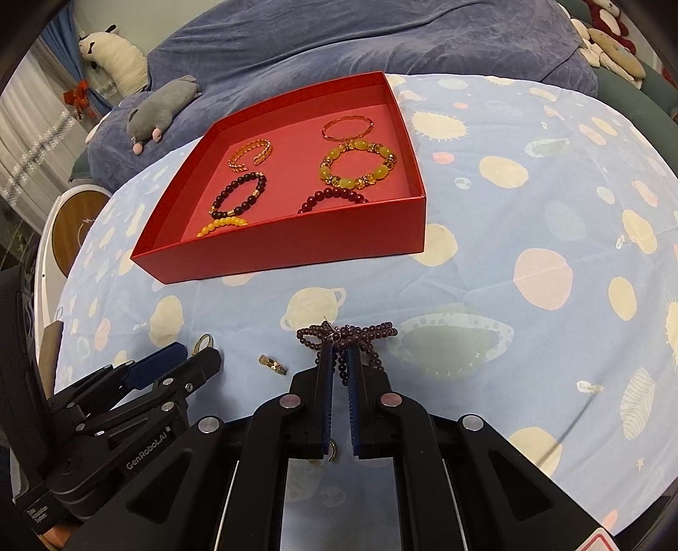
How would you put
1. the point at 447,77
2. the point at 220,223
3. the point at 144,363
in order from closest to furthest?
1. the point at 144,363
2. the point at 220,223
3. the point at 447,77

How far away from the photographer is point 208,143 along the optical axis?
28.2 cm

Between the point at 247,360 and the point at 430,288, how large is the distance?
0.12 meters

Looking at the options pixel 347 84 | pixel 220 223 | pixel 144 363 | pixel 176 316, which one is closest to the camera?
pixel 144 363

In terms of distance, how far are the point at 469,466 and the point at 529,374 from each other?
0.09 meters

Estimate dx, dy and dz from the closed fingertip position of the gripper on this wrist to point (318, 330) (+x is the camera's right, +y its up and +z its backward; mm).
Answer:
(-14, 10, -20)

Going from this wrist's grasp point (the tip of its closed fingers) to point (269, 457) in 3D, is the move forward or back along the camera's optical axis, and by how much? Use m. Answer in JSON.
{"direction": "back", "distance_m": 0.075}

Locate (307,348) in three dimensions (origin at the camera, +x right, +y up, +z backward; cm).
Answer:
(-2.0, -3.8, -15.4)

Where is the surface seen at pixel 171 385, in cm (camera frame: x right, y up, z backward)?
(-8.4, -5.0, -10.5)

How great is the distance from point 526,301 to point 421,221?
81 mm

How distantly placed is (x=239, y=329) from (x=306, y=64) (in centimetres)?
88.7

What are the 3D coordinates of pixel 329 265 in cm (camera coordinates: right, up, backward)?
(-0.7, 1.4, -17.7)

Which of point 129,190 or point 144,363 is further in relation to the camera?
point 129,190

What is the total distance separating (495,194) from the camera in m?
0.17

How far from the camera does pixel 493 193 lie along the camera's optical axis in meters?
0.17

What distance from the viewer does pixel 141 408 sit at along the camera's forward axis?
3.38 inches

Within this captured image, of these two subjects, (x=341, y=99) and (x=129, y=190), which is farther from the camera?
(x=129, y=190)

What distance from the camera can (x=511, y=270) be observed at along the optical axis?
140 millimetres

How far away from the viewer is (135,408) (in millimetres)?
84

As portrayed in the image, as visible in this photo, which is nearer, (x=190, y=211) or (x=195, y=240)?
(x=195, y=240)

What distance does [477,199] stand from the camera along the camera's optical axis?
17.1 cm

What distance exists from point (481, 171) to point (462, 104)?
147 mm

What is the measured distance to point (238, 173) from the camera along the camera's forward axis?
27.5 cm

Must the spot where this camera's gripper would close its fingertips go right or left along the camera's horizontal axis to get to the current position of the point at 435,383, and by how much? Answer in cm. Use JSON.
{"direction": "right", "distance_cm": 4.9}

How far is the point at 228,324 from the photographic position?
0.583ft

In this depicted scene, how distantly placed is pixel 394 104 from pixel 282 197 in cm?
13.3

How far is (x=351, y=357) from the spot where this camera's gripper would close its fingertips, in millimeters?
23
